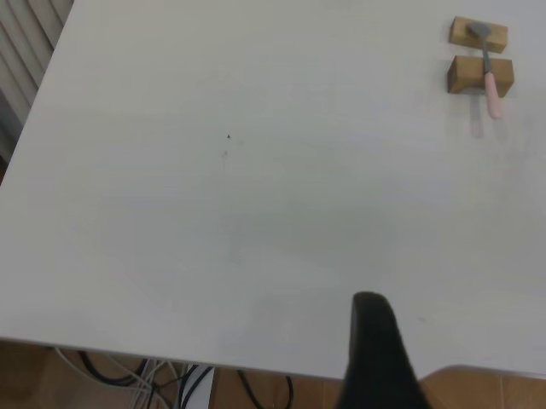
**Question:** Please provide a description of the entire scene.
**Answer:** A mostly bare white tabletop fills the view, with a utensil that has a grey head and a pink handle resting across two wooden blocks near the upper right corner. A dark gripper finger extends into view at the bottom. Several cables are visible below the near edge of the table, above a brown floor.

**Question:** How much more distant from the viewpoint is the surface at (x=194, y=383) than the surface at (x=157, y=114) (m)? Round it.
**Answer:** 0.72 m

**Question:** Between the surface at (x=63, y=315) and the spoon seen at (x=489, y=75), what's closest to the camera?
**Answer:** The surface at (x=63, y=315)

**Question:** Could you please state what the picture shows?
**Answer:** The picture shows a largely empty white table with a small utensil lying on two wooden blocks at the upper right, a dark gripper part at the bottom, and cables beneath the table's edge.

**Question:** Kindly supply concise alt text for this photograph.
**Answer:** A pink-handled utensil rests on wooden blocks in the corner of a white table.

